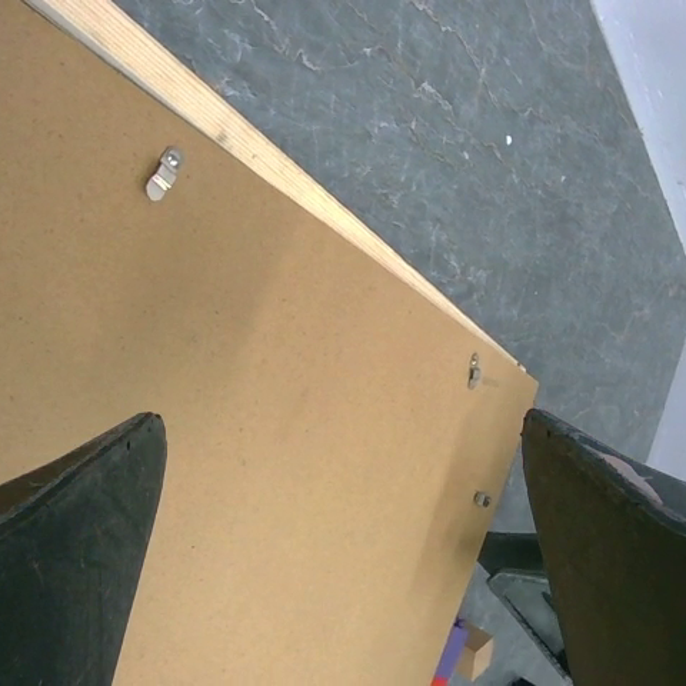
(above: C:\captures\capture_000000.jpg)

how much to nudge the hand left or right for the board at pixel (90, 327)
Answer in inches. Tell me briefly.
Looks like 3.7 inches to the left.
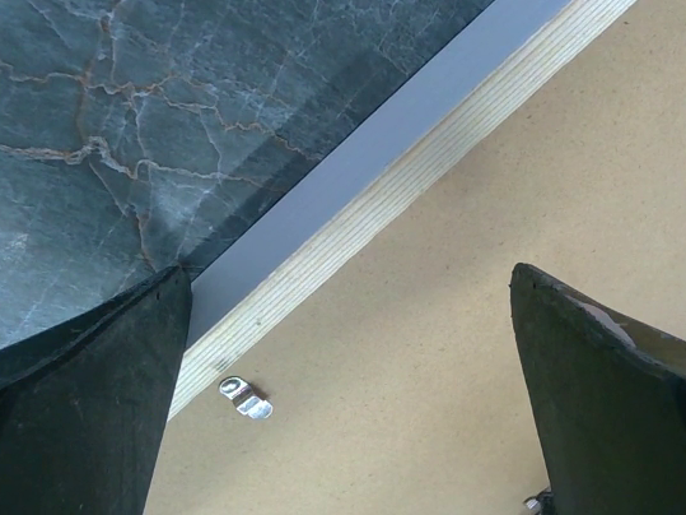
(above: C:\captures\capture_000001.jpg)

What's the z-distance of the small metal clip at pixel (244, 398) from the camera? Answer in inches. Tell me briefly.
6.8 inches.
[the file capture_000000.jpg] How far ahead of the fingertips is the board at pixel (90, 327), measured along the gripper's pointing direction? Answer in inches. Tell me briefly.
2.9 inches or so.
